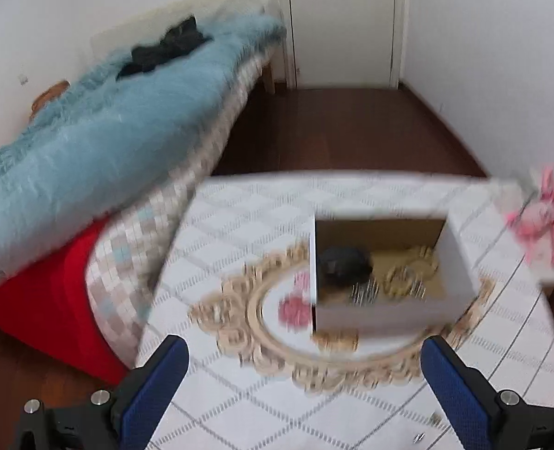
the bed located at (83, 163) observed depth: 38 cm
the point at (358, 55) observed depth: 191 cm
the point at (491, 381) observed depth: 22 cm
the point at (307, 64) observed depth: 200 cm
the point at (100, 237) observed depth: 40 cm
the point at (168, 40) observed depth: 121 cm
distance camera to the point at (399, 261): 35 cm
sensor-to-point at (468, 167) distance: 119 cm
